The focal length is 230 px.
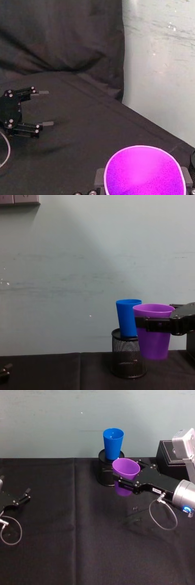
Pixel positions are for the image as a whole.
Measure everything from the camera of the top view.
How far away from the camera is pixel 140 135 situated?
0.525 meters

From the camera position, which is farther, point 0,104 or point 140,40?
point 140,40

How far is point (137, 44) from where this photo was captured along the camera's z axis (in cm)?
94.9

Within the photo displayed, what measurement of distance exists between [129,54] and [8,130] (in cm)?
73.3

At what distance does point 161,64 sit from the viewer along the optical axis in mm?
860

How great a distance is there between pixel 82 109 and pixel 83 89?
132 millimetres

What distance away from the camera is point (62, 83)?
2.612ft

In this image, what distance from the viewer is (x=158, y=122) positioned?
96.2 centimetres

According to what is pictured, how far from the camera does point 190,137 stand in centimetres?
82.7

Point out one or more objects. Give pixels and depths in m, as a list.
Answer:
- purple cup (143, 186): 0.167 m

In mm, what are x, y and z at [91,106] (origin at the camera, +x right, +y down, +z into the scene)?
(-16, 27, 650)

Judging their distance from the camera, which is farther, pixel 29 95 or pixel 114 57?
pixel 114 57

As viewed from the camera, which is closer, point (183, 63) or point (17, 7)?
point (17, 7)

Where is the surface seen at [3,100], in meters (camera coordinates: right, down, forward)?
(-0.167, 0.006, 0.423)

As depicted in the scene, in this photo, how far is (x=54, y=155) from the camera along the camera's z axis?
18.63 inches

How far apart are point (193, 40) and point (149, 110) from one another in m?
0.382

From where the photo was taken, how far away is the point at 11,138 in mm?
525

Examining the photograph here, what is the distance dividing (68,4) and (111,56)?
0.759ft
